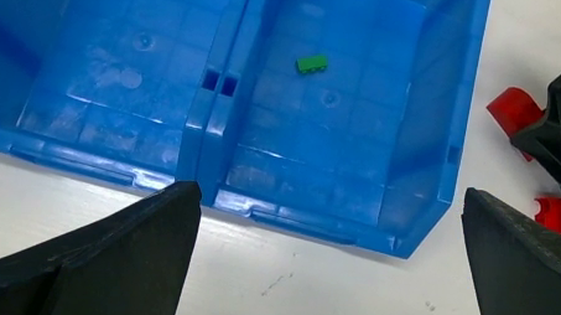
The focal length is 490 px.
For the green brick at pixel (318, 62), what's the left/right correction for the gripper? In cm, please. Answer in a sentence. In the left-right direction, the green brick at pixel (318, 62) is displaced from the claw by 2 centimetres left.
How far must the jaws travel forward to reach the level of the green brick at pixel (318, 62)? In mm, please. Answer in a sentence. The approach depth from the fingertips to the green brick at pixel (318, 62) is about 221 millimetres.
